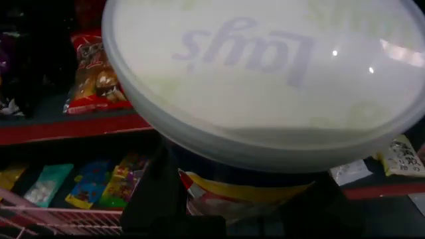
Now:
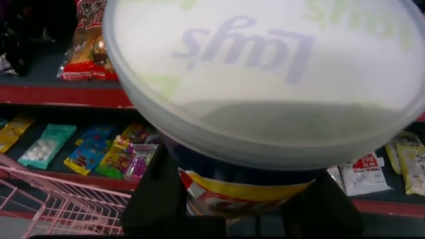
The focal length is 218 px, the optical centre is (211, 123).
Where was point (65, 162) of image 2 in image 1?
[66, 199]
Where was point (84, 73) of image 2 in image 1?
[88, 106]
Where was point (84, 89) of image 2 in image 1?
[90, 119]
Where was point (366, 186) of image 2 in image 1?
[351, 174]
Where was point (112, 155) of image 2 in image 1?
[113, 185]
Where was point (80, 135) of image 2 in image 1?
[79, 172]
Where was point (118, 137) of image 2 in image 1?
[117, 167]
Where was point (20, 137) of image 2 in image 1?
[15, 183]
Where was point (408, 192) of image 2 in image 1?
[387, 174]
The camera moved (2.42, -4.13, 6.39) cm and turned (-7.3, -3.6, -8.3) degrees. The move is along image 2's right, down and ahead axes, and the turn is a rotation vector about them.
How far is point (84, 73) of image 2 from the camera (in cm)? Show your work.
In image 1: (88, 106)
Lens distortion: small
Without the rotation = (88, 106) rotated by (7.3, 3.6, 8.3) degrees = (109, 62)
Shift in x = 109 − 84 = 25 px
Pixels from centre = 109 − 211 = -102 px
Depth = (focal length × move right − pixels from centre × move ahead) / shift = (218 × 2.42 − (-102) × 6.39) / 25 = (527.56 − (-651.78)) / 25 = 1179.34 / 25 = 47.2 cm
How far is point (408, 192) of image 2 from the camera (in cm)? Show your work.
In image 1: (387, 174)
Lens distortion: small
Without the rotation = (387, 174) rotated by (7.3, 3.6, 8.3) degrees = (397, 174)
Shift in y = 174 − 192 = -18 px
Pixels from centre = 174 − 123 = 51 px
Depth = (focal length × move down − pixels from centre × move ahead) / shift = (218 × (-4.13) − 51 × 6.39) / (-18) = (-900.34 − 325.89) / (-18) = -1226.23 / (-18) = 68.1 cm
